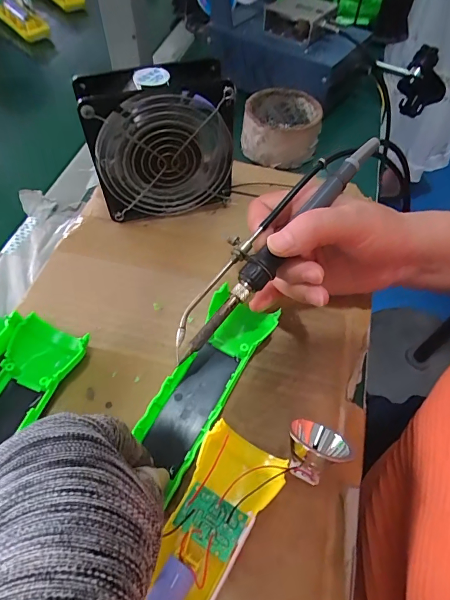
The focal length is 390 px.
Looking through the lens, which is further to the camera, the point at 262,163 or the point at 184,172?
the point at 262,163

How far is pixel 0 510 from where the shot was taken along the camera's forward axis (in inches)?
5.56

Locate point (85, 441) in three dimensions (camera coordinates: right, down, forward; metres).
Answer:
(-0.059, 0.059, 0.163)

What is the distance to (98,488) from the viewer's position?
0.485 ft

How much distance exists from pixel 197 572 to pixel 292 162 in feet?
1.241

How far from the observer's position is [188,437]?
0.319 m

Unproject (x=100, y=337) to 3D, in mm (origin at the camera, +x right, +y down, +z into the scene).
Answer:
(-98, 30, 307)

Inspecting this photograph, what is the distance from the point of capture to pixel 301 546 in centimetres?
23.2

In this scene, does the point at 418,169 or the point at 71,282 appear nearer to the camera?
the point at 71,282

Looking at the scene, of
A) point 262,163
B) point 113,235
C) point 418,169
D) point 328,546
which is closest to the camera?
point 328,546

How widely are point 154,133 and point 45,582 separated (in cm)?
28.8

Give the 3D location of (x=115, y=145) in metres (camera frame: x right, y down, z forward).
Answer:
(-0.087, -0.122, 0.309)

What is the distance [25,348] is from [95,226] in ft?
0.472

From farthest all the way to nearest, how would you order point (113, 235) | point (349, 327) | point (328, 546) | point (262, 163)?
point (262, 163) > point (113, 235) > point (349, 327) > point (328, 546)

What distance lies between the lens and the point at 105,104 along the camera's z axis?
28.6cm

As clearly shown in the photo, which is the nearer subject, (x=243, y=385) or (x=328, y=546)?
(x=328, y=546)

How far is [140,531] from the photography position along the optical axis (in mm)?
147

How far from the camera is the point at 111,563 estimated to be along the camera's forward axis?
129mm

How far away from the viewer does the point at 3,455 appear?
0.161 metres

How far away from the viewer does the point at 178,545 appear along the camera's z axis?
0.683 feet

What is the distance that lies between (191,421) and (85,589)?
200 millimetres

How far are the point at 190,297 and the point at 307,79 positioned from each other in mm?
351

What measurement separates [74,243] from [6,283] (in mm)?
68
